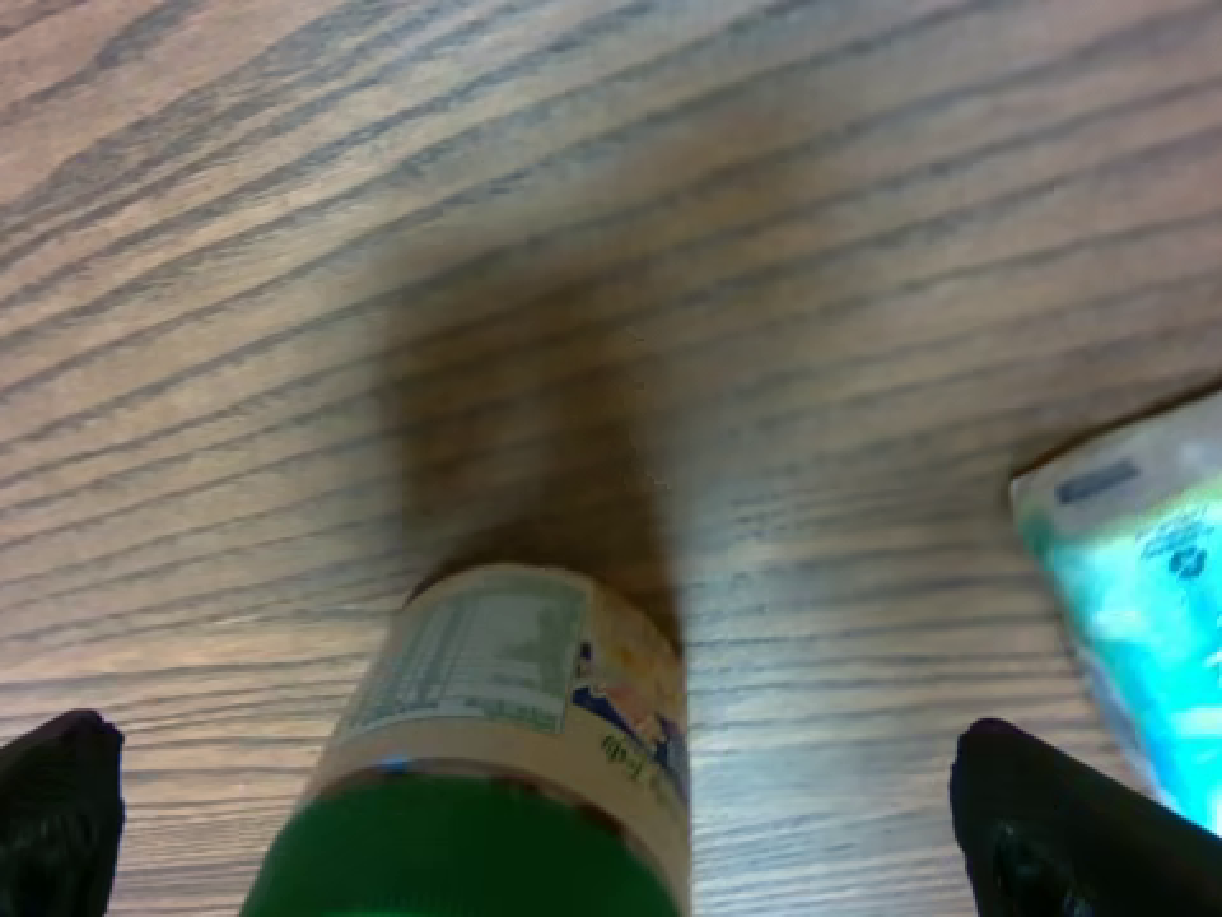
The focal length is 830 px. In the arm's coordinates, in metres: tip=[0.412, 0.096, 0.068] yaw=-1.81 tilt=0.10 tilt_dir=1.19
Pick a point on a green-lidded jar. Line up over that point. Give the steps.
Green-lidded jar: at (495, 806)
Where the gripper would land: (599, 482)
Offset right in the image: about -0.009 m
Offset up in the image: about -0.018 m
Image right, in the arm's axes = (cos(yaw), sin(yaw)) = (cos(-1.81), sin(-1.81)) = (-0.237, -0.972)
Image up, in the arm's axes = (-sin(yaw), cos(yaw)) = (0.972, -0.237)
Move = offset right * image right + offset up * image up = -0.009 * (-0.237, -0.972) + (-0.018) * (0.972, -0.237) = (-0.015, 0.013) m
Goal = tip + move = (0.412, 0.096) + (-0.015, 0.013) = (0.397, 0.109) m
Length of the move = sqrt((-0.015)^2 + 0.013^2) = 0.01985 m
Lined up already (within 0.02 m)? 0.01985 < 0.02, so yes
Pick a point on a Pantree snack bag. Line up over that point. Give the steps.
Pantree snack bag: at (1202, 520)
Where the gripper would land: (599, 482)
Offset right in the image: about 0.094 m
Offset up in the image: about 0.010 m, ignoring height (the point only appears below the landing spot because of the viewpoint)
Image right, in the arm's axes = (cos(yaw), sin(yaw)) = (cos(-1.81), sin(-1.81)) = (-0.237, -0.972)
Image up, in the arm's axes = (-sin(yaw), cos(yaw)) = (0.972, -0.237)
Move = offset right * image right + offset up * image up = 0.094 * (-0.237, -0.972) + 0.010 * (0.972, -0.237) = (-0.013, -0.094) m
Goal = tip + move = (0.412, 0.096) + (-0.013, -0.094) = (0.399, 0.002) m
Length of the move = sqrt((-0.013)^2 + (-0.094)^2) = 0.095 m
Lined up already (within 0.02 m)? 0.095 >= 0.02, so no
